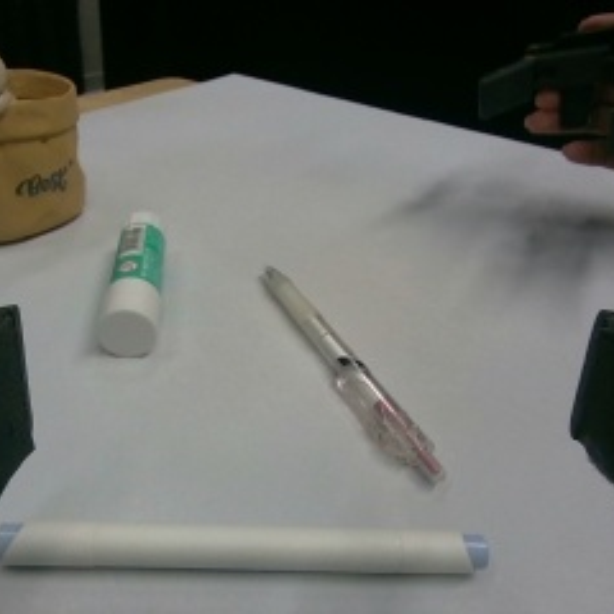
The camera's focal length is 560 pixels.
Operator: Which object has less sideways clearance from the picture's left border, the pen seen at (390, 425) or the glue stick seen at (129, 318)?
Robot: the glue stick
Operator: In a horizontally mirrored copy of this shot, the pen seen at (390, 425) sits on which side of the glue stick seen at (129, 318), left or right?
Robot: left
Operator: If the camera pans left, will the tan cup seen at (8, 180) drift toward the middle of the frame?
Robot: yes
